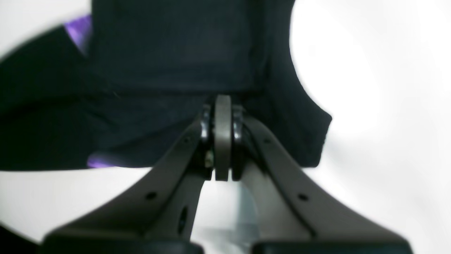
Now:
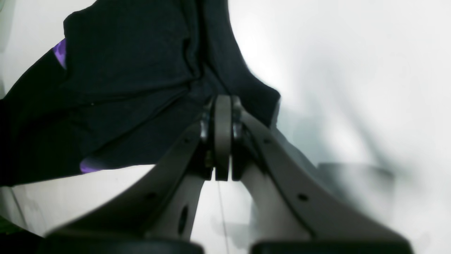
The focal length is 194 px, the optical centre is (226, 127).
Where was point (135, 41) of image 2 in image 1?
[158, 51]
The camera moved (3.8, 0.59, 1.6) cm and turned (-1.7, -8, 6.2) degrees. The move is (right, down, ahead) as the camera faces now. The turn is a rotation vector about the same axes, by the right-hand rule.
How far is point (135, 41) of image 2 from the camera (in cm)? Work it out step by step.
In image 1: (158, 51)
Lens distortion: small
Corrected for the turn = (158, 51) rotated by (1.7, 8, -6.2) degrees = (179, 54)
Disparity in x = 179 - 135 = 44 px
Pixels from centre = 179 - 226 = -47 px
Depth = (focal length * move right - pixels from centre * move ahead) / disparity = (194 * 3.8 - (-47) * 1.6) / 44 = (737.2 - (-75.2)) / 44 = 812.4 / 44 = 18.5 cm
